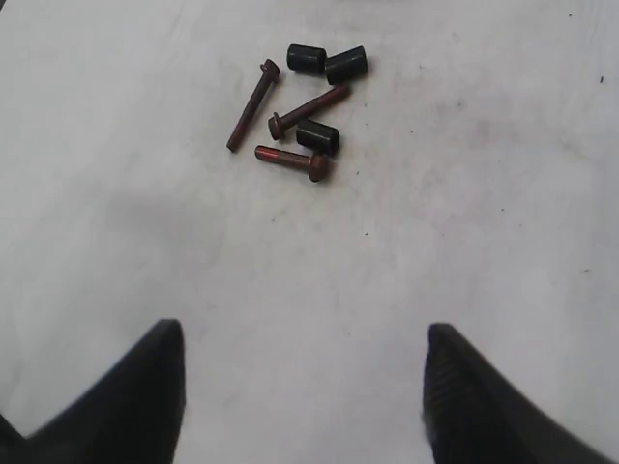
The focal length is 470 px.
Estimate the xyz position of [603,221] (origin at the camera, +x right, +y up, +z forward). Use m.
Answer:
(0.168, -0.006, 0.283)

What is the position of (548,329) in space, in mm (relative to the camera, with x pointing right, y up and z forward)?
(133, -66, 275)

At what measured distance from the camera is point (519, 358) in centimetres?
27.6

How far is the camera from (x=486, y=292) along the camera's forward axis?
29.3 centimetres

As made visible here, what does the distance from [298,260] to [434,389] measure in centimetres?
23.6

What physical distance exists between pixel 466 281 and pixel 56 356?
0.330m

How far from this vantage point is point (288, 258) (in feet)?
1.157

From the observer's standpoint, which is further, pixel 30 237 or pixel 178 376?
pixel 30 237

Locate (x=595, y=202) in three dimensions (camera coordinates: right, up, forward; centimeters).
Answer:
(16.7, 0.6, 28.8)

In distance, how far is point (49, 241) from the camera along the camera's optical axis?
45.5 cm

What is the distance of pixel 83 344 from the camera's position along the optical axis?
1.302 ft

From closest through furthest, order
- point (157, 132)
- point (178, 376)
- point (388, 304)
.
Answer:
point (178, 376) < point (388, 304) < point (157, 132)

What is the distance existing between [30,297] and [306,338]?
272 millimetres

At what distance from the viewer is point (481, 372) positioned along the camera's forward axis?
0.100 meters

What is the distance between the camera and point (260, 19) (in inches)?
17.87

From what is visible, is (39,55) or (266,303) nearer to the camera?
(266,303)

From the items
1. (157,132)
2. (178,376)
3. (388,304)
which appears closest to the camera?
(178,376)

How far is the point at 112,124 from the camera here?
1.583 feet

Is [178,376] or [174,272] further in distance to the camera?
[174,272]

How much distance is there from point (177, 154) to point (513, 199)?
0.913 ft

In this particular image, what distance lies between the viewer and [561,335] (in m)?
0.272

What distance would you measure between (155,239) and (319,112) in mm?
172

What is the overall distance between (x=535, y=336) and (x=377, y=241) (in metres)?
0.110
